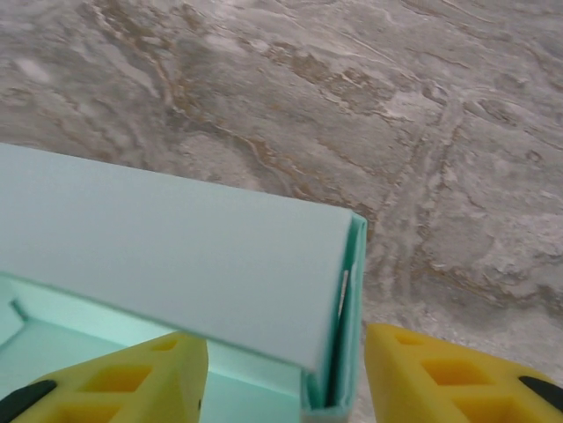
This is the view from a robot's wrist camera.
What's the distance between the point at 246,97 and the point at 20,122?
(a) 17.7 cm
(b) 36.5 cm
(a) 17.7 cm
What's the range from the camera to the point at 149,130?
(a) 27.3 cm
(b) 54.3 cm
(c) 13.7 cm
(a) 27.3 cm
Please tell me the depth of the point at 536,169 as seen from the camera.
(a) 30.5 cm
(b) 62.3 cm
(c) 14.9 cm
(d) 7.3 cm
(a) 30.5 cm
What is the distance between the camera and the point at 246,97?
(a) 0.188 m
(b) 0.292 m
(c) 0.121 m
(b) 0.292 m
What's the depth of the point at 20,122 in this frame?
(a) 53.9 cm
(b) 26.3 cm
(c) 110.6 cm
(b) 26.3 cm
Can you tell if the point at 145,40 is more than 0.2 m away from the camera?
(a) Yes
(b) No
(a) Yes
